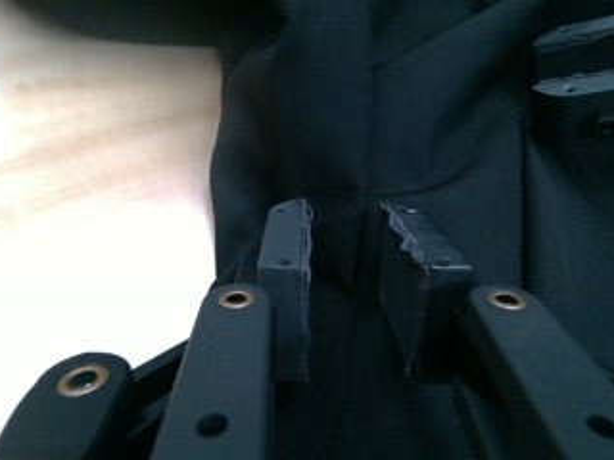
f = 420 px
1. The surface at (x=566, y=69) and the surface at (x=283, y=202): distance (millimeters)? A rough figure will do.
112
2. Does the camera see the surface at (x=566, y=69) from a shorter distance than the surface at (x=137, y=422)? Yes or no?
no
3. What's the z-distance of the surface at (x=426, y=150) from the camera (millimeters)? A rough figure will do.
141
4. Depth to the surface at (x=283, y=202), please. Measure in millimeters. A rough figure will do.
104
